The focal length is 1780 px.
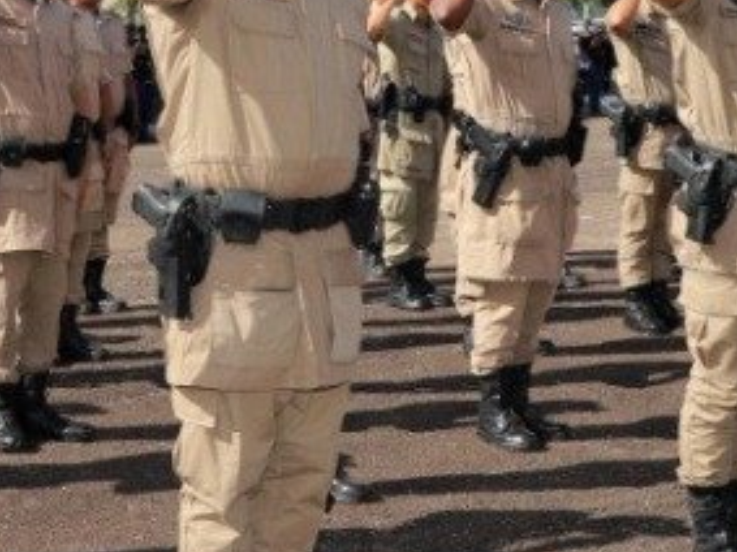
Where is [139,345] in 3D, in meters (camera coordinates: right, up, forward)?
(-1.29, -0.39, 10.07)

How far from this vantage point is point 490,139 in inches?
317

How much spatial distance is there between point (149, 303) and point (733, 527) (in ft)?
22.1

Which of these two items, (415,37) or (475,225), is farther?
(415,37)

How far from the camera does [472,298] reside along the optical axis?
788 cm

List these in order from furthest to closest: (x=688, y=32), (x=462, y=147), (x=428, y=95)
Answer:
1. (x=428, y=95)
2. (x=462, y=147)
3. (x=688, y=32)

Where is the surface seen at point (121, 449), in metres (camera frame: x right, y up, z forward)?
(-1.04, -0.73, 7.55)

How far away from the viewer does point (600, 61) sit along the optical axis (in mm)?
24530

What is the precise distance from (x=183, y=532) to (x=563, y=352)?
573 cm

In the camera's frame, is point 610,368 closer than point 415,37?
Yes

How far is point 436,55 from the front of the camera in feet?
38.2

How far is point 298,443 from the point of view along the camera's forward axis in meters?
4.44

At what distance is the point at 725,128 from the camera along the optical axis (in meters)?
5.70

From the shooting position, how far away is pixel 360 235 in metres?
4.54

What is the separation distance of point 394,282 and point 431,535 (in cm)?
578

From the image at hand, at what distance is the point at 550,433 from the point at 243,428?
11.9 feet

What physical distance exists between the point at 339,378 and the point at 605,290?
26.3ft

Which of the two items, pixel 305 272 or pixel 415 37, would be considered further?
pixel 415 37

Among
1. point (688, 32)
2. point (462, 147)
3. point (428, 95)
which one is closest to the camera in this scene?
point (688, 32)

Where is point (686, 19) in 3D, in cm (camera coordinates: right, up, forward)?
(100, 80, 556)

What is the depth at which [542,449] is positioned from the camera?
7487 millimetres

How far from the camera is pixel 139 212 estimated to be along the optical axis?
14.9 ft

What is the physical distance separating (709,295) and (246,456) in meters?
1.88
